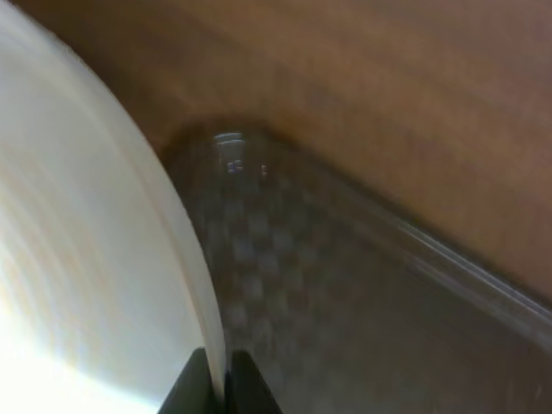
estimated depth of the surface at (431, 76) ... 314 millimeters
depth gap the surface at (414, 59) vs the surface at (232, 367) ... 233 millimeters
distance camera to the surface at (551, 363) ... 290 millimeters
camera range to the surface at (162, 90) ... 284 millimeters
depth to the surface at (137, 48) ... 287 millimeters
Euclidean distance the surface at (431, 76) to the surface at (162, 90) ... 183 millimeters
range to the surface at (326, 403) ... 265 millimeters
